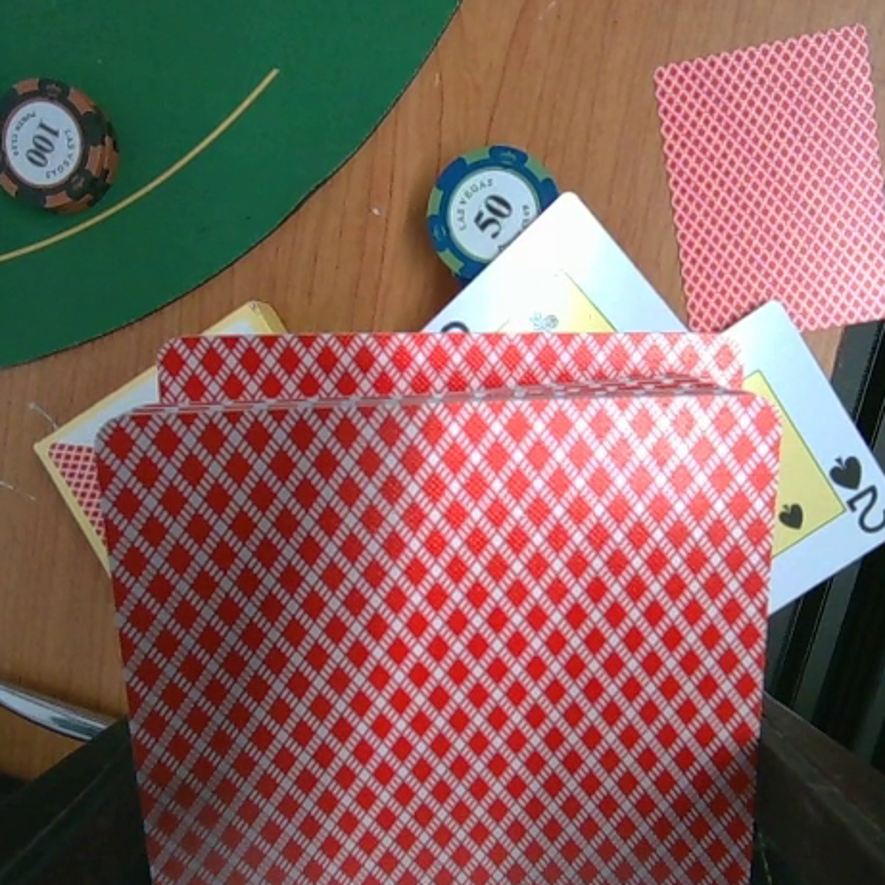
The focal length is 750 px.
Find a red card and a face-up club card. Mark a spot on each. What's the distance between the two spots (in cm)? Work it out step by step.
Red card: pixel (768, 129), depth ≈ 22.9 cm
Face-up club card: pixel (837, 509), depth ≈ 24.3 cm
Gap across the image ≈ 12.1 cm
Depth gap = 24.3 − 22.9 = 1.4 cm
Distance = √(gap across the image² + depth gap²) = √(12.1² + 1.4²) = 12.2 cm
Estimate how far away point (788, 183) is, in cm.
23.1
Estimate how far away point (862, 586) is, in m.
0.258
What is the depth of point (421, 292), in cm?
24.7
